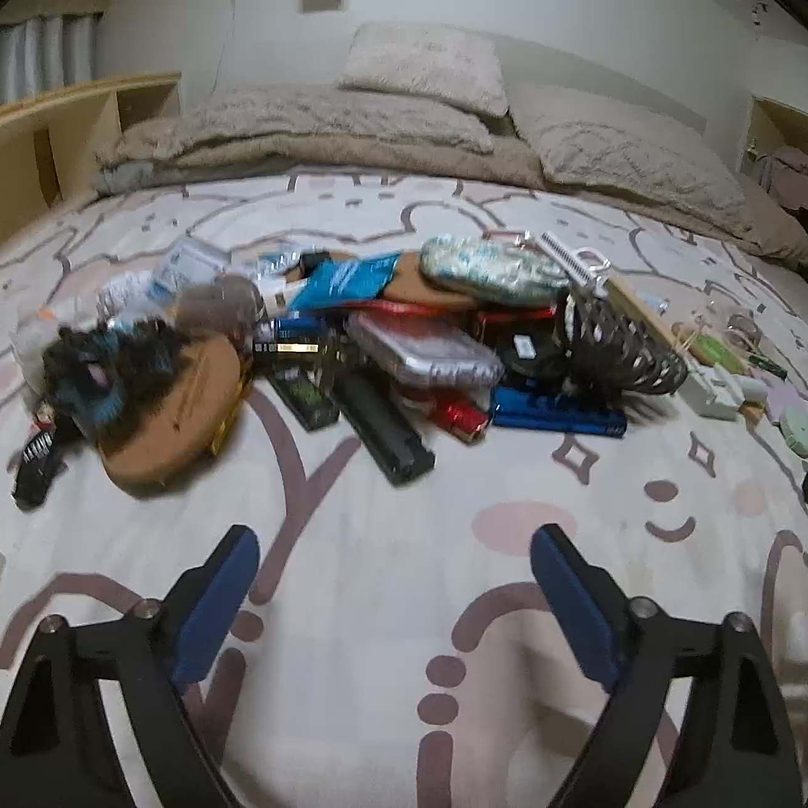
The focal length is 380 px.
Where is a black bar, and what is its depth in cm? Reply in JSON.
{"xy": [383, 429], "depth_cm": 18.1}
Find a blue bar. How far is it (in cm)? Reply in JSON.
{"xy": [557, 418], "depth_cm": 19.3}
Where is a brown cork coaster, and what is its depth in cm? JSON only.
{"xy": [172, 417], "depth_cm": 16.6}
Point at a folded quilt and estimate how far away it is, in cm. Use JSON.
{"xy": [334, 125], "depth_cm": 54.0}
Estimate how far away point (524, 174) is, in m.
0.585
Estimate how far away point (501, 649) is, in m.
0.120
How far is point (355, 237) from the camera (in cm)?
36.4
